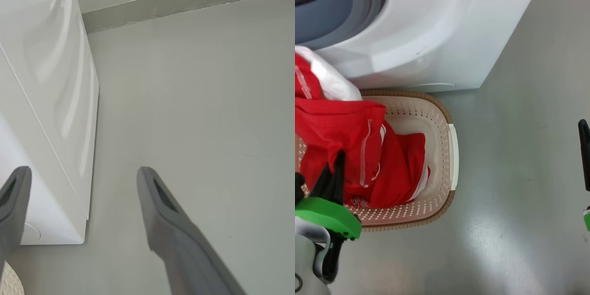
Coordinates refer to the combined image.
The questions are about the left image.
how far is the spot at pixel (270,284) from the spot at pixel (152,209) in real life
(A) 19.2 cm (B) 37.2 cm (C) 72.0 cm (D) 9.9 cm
B
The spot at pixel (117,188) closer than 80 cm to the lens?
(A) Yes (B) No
A
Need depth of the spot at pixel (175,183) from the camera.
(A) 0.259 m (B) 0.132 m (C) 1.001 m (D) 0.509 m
D
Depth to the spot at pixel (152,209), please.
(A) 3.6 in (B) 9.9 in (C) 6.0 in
A
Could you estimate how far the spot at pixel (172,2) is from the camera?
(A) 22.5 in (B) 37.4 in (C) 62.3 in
B
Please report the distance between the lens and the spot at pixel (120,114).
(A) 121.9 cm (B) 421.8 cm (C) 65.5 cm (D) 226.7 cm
C
